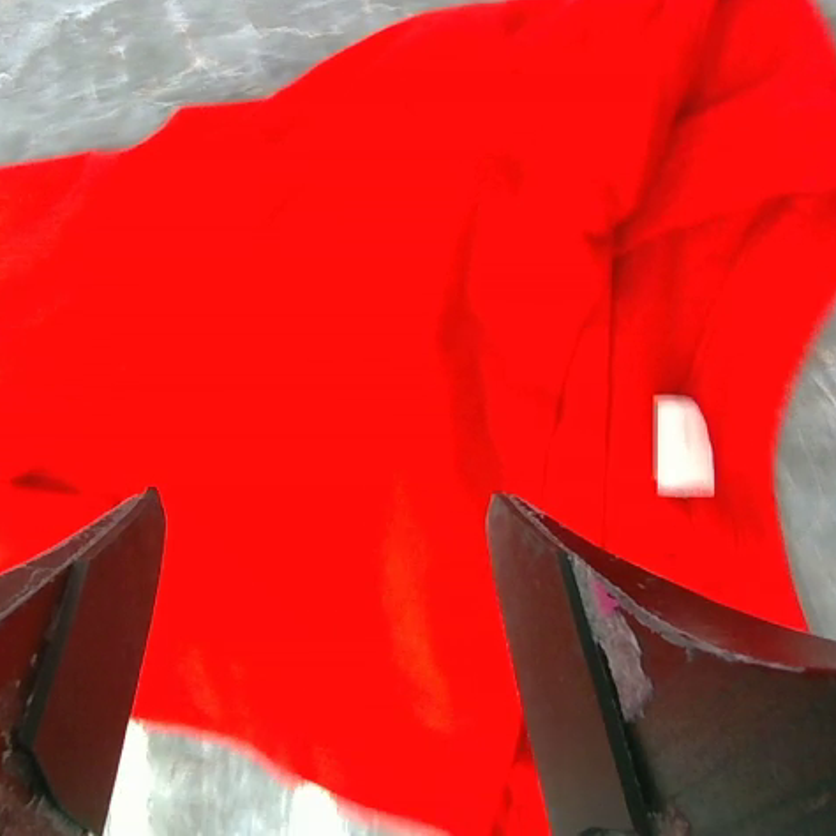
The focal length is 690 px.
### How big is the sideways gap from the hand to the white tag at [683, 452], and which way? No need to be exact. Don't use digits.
Right ten centimetres.

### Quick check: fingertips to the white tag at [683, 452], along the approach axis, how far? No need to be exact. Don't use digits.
Four centimetres.

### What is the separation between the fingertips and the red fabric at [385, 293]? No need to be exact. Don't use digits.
Ten centimetres.

